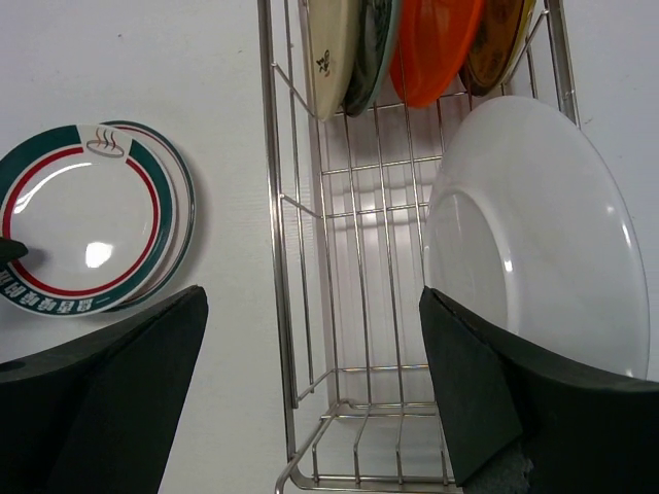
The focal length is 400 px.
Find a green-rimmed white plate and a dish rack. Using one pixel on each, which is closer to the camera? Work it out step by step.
Green-rimmed white plate: pixel (88, 195), depth ≈ 42.7 cm
Dish rack: pixel (351, 179), depth ≈ 36.8 cm
Depths: 36.8 < 42.7
Answer: dish rack
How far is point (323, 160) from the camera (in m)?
0.390
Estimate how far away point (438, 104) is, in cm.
35.6
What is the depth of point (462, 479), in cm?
10.4
